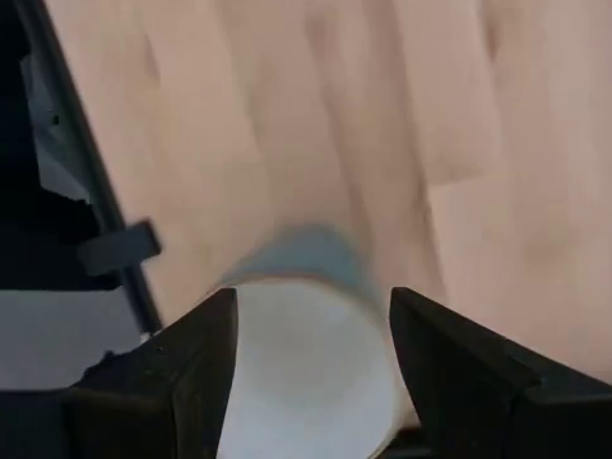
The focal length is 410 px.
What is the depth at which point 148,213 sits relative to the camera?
0.904 feet

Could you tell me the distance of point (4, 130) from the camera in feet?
0.877

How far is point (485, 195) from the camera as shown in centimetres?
25.3

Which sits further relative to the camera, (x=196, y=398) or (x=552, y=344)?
(x=552, y=344)

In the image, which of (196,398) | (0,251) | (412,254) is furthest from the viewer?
(0,251)

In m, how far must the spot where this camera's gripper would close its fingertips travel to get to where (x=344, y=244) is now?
0.161

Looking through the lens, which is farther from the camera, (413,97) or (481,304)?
(481,304)

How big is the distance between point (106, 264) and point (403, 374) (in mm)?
241

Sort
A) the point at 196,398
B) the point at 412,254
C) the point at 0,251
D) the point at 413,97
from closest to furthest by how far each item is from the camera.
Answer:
the point at 196,398 < the point at 413,97 < the point at 412,254 < the point at 0,251

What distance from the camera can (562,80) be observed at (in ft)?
0.767

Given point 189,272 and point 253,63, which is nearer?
point 253,63

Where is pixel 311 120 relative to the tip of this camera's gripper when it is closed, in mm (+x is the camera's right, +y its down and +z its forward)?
(0, -85, 142)

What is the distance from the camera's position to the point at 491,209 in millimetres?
255

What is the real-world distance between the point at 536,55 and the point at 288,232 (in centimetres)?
17.2

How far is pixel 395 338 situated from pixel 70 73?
265 mm

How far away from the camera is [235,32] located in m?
0.243

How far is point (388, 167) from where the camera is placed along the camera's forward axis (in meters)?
0.255

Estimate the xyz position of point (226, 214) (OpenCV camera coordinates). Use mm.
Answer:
(-53, -10, 271)

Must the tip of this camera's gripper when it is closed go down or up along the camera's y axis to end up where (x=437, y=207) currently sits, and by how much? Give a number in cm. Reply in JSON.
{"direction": "up", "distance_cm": 3.3}

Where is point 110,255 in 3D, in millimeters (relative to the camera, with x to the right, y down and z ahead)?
(-135, 18, 276)

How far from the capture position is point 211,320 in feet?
0.268

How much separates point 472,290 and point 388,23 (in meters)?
0.169

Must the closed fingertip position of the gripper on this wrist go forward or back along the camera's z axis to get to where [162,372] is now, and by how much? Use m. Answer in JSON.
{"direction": "back", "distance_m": 0.049}

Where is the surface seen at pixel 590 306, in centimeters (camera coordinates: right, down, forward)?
(17.6, 4.8, 26.4)

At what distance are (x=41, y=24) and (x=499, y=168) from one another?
29.5 cm

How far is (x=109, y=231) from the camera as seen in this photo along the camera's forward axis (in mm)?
277

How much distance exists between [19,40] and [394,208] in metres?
0.261
